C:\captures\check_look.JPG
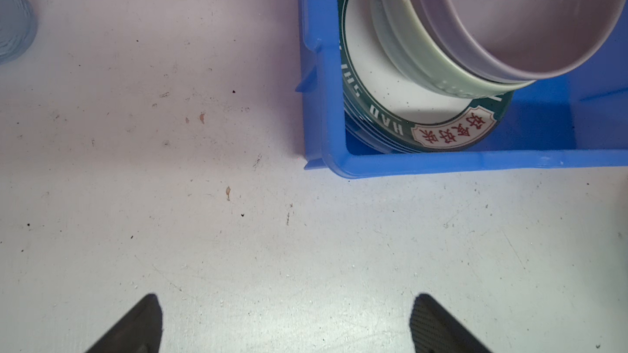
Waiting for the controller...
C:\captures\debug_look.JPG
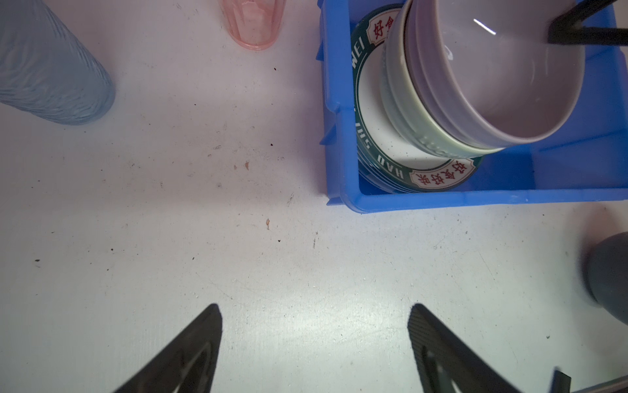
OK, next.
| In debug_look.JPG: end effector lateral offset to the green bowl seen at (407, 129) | Right by 88 millimetres. |
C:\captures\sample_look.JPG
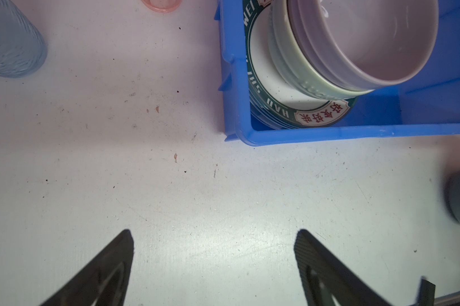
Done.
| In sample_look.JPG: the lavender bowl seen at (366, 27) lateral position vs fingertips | Right by 183 millimetres. |
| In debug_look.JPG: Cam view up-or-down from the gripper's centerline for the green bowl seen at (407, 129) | Up. |
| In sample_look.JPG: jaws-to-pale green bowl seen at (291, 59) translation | Right by 80 millimetres, then up by 64 millimetres, then forward by 140 millimetres. |
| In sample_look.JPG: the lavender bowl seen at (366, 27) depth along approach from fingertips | 189 millimetres. |
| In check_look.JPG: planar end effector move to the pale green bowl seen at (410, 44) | Right by 84 millimetres, then up by 57 millimetres. |
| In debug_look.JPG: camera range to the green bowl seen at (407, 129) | 205 millimetres. |
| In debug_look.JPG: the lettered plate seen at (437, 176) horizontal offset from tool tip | Right by 140 millimetres. |
